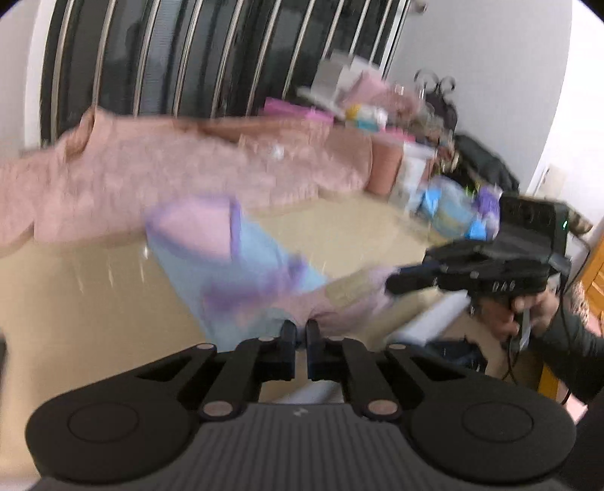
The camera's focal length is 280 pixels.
(1) distance from camera to the point at (203, 362)?
Solution: ~79 mm.
(2) Can you tell me whether the point at (395, 211) or the point at (263, 70) is closer to the camera?
Solution: The point at (395, 211).
(3) How far are the point at (395, 211) and the point at (242, 144) from each other?
Solution: ~445 mm.
(4) Less than 500 mm from the camera: is that where the point at (176, 45) is? Write 1 for yes and 0 for no.
Solution: 0
(5) is the point at (242, 144) further away than 1000 mm from cam
Write 1 for yes and 0 for no.
Solution: 0
(6) what depth is the point at (350, 65) at
Solution: ~807 mm.
(7) How far are the point at (350, 65) and the point at (176, 45) from each other?
Solution: ~584 mm.
